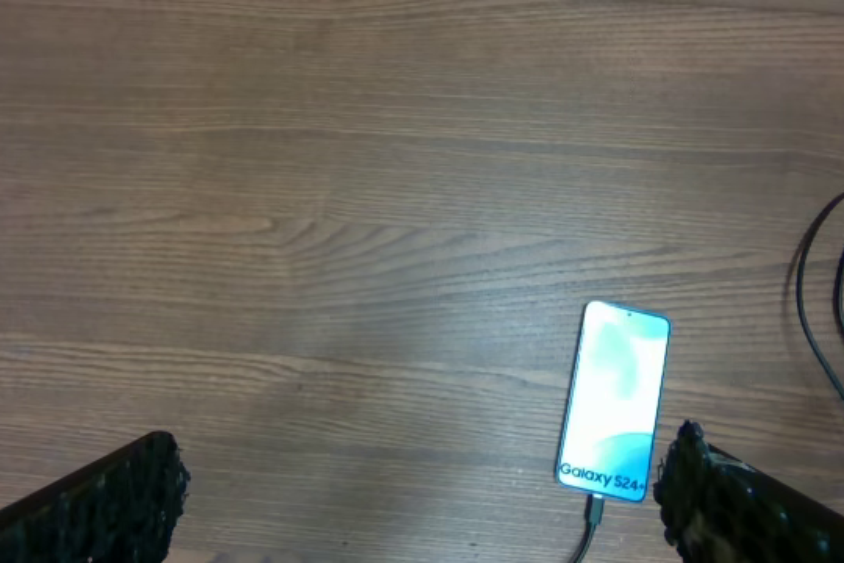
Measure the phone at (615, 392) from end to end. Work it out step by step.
Real size: about 15.6 cm
Opposite edges: (599, 492), (629, 309)
Apparent size = sqrt((629 - 599)^2 + (492 - 309)^2) = 185 px
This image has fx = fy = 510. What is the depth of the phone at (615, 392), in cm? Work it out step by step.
Depth = focal length * real size / apparent size = 510 * 15.6 / 185 = 43.0 cm
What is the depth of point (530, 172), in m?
0.476
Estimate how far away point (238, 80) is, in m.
0.490
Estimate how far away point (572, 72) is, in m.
0.496
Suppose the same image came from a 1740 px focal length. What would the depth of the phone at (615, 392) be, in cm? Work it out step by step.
Depth = focal length * real size / apparent size = 1740 * 15.6 / 185 = 146.7 cm
